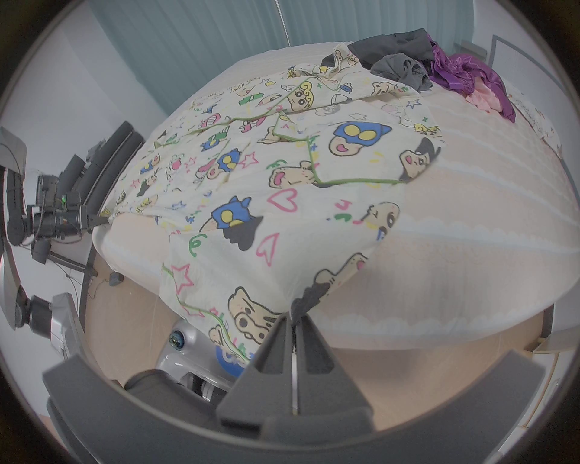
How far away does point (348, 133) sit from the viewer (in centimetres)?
12.6

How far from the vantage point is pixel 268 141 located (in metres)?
0.173

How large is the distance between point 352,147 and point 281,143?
0.268ft

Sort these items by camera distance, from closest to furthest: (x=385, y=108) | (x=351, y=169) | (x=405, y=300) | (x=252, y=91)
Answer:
(x=405, y=300) < (x=351, y=169) < (x=385, y=108) < (x=252, y=91)

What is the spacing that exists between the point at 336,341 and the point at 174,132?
0.486 metres

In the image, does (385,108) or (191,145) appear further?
(191,145)

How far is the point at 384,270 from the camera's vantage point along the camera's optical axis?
9.6 centimetres

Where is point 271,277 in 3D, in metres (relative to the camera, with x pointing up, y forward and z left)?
(-0.028, 0.095, 0.012)

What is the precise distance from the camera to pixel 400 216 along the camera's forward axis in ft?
0.352

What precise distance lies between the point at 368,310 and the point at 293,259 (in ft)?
0.202

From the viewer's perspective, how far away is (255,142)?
17.8cm

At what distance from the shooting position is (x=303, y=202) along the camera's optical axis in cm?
11.7

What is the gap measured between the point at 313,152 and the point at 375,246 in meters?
0.101

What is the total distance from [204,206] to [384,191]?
0.166 m

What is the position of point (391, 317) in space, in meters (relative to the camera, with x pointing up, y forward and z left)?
(-0.057, 0.085, -0.068)

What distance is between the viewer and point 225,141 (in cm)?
19.8

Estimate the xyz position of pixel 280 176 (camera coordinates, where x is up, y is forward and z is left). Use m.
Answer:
(0.052, 0.142, 0.008)

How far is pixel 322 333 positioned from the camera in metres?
0.092

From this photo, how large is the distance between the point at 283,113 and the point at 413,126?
0.178 meters

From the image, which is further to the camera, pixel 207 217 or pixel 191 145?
pixel 191 145

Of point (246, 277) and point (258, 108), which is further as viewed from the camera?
point (258, 108)

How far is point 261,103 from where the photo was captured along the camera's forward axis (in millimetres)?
233

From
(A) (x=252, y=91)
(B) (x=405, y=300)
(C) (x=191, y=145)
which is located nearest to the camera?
(B) (x=405, y=300)
